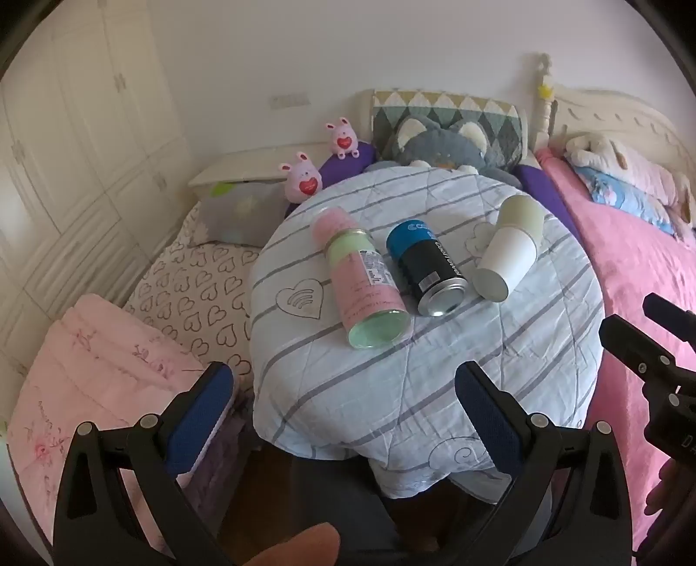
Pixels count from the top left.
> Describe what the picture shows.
A gripper's view of a bedroom, with cans and paper cups lying on a striped white quilt, and pillows, plush toys and pink bedding around it.
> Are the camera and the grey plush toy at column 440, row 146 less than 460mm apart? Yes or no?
No.
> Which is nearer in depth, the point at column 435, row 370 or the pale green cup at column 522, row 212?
The point at column 435, row 370.
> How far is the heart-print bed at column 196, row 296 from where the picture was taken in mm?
988mm.
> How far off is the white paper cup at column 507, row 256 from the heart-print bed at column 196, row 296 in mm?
1071mm.
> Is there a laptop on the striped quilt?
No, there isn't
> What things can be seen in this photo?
Cans, paper cups, quilts, pillows, plush toys, beds, white cupboards and gripper jaws
